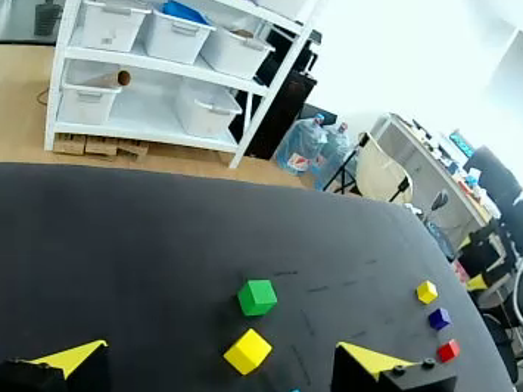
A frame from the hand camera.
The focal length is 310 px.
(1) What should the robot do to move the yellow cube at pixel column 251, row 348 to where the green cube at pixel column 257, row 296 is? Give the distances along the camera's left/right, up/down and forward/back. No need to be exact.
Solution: 10 mm right, 42 mm up and 47 mm forward.
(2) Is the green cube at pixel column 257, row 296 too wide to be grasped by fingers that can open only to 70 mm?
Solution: No.
